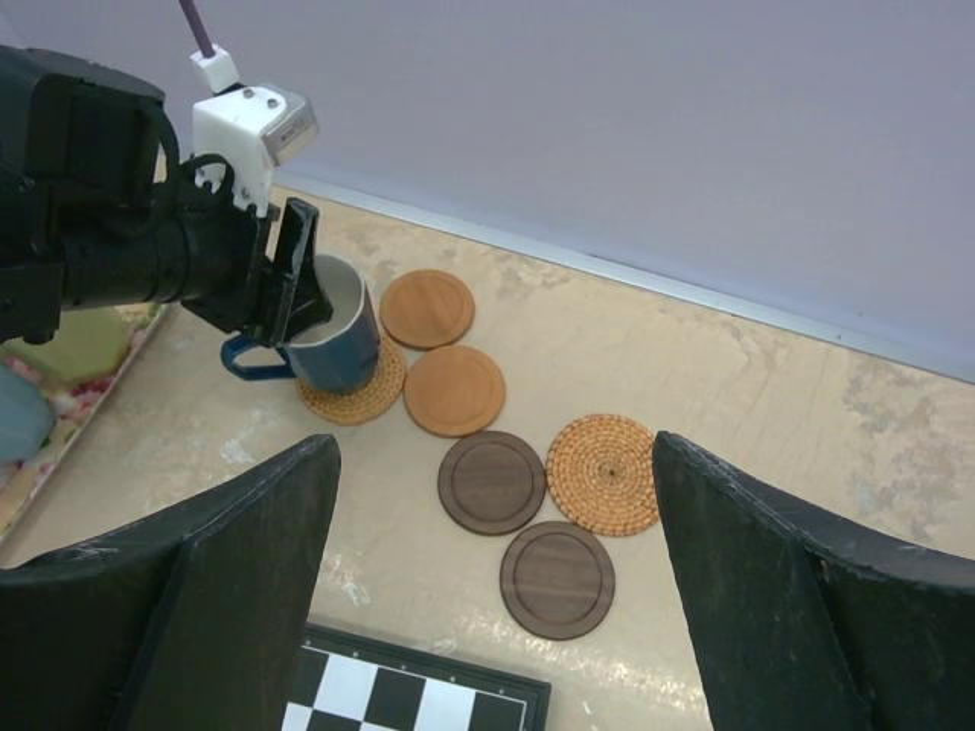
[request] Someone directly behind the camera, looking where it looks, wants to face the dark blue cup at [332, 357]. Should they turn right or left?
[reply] left
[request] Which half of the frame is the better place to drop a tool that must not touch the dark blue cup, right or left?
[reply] right
